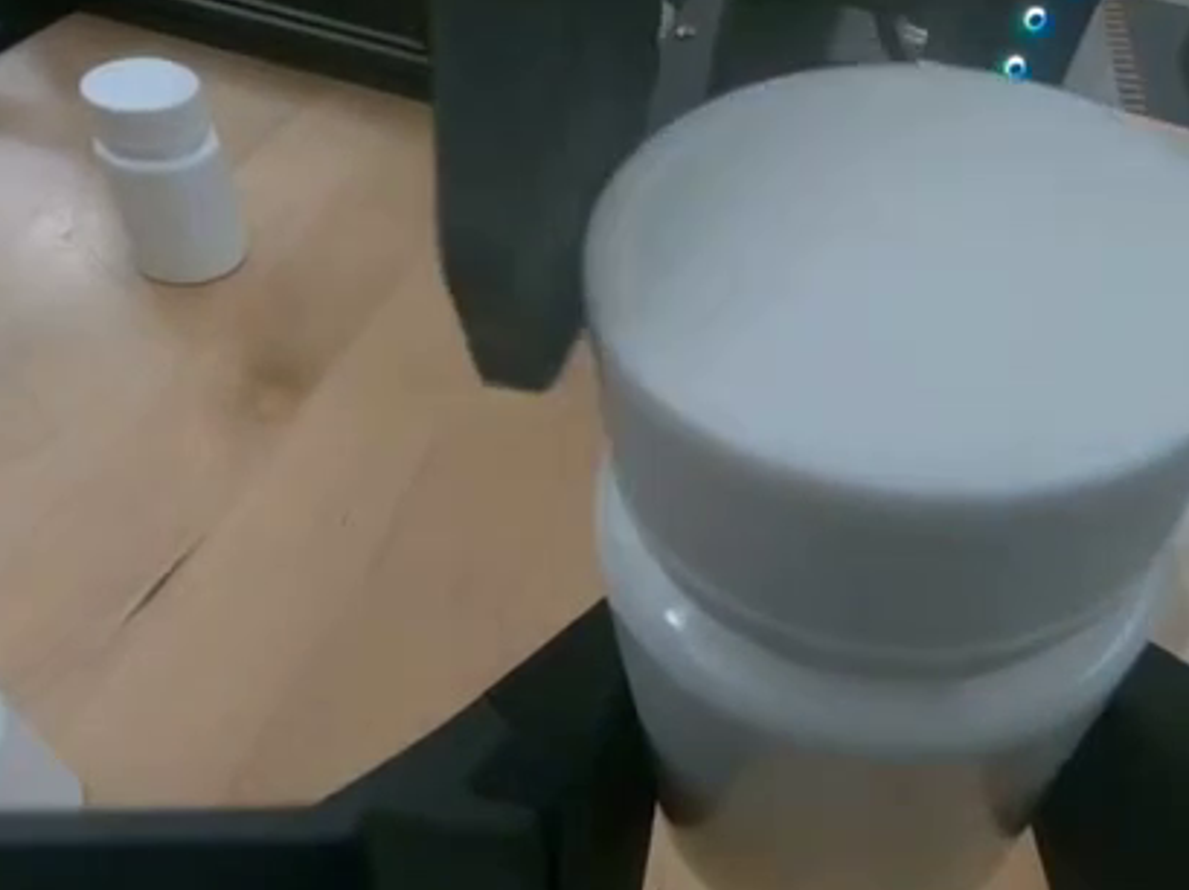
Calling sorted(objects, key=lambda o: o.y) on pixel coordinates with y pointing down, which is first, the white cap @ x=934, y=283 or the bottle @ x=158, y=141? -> the bottle
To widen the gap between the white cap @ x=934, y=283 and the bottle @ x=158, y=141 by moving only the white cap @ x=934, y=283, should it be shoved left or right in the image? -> right
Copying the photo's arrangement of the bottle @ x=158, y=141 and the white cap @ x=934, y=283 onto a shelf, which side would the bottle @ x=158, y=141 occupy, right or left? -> left
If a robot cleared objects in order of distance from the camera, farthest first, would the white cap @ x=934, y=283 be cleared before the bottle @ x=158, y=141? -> no
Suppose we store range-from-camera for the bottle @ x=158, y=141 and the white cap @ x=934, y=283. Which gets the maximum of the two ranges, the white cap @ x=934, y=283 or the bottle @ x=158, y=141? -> the bottle
